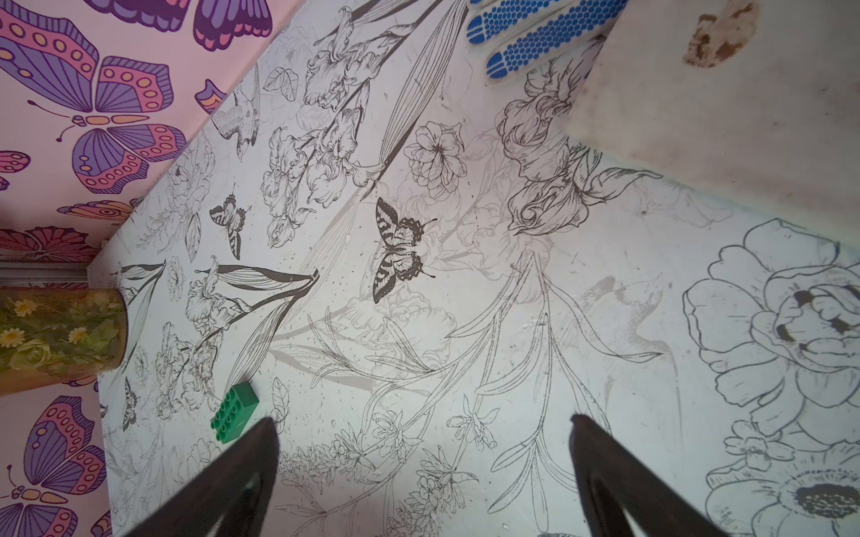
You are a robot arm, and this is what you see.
**Question:** Question for the scene: gripper goes 10 cm ahead in its facing direction — is the green brick still beyond it?
**Answer:** Yes

**Question:** Should the end effector go left or right so it's aligned with the green brick?
**Answer:** Left

